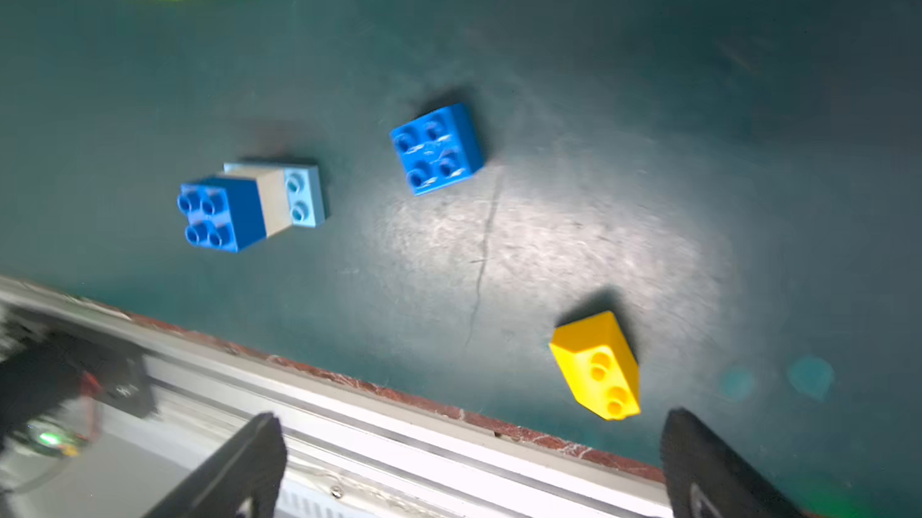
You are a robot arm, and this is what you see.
Is the yellow sloped plastic brick located at column 592, row 352 to the gripper's left or to its right?
Right.

What forward distance along the approach axis separates the fingertips from the yellow sloped plastic brick located at column 592, row 352? Roughly is fine.
7 cm.

